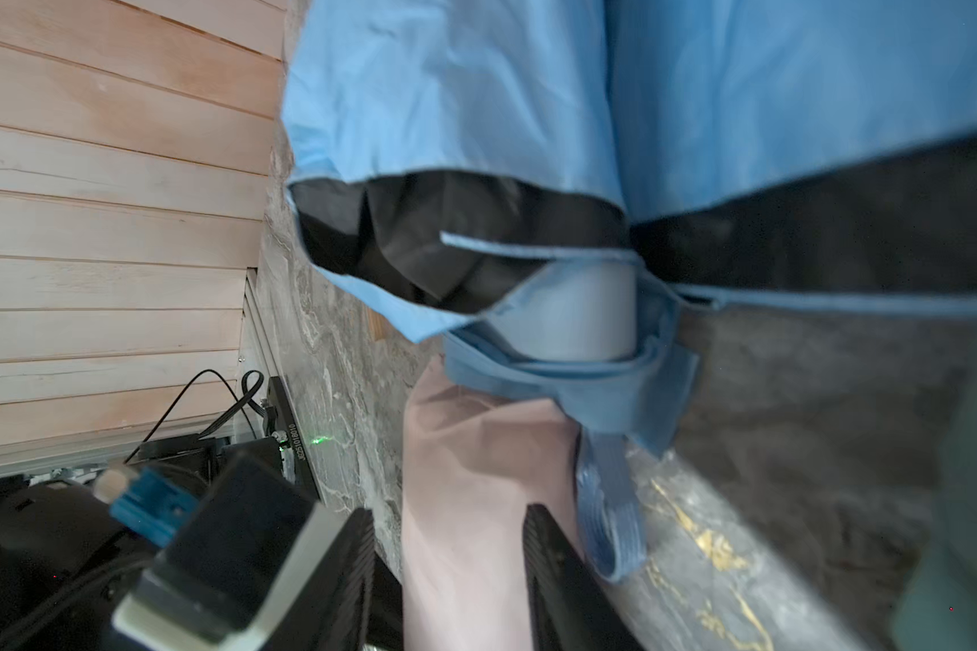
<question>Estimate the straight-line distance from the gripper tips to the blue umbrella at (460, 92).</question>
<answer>91 millimeters</answer>
